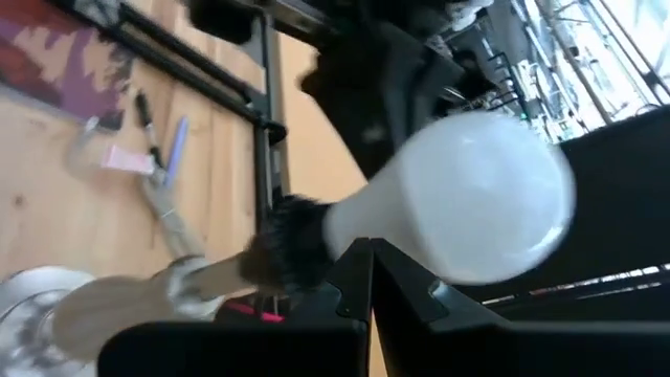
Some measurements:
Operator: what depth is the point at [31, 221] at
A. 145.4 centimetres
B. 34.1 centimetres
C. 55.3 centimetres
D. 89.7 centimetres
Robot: B
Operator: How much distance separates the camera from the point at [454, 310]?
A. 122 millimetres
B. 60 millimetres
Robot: B
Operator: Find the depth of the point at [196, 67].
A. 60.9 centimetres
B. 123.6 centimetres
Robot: A
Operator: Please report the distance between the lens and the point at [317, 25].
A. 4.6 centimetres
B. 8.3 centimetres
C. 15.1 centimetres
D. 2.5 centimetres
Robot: C
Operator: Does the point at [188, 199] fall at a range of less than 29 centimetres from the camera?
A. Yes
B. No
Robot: B
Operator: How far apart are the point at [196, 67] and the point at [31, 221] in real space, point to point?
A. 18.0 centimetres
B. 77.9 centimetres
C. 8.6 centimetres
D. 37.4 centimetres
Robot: D
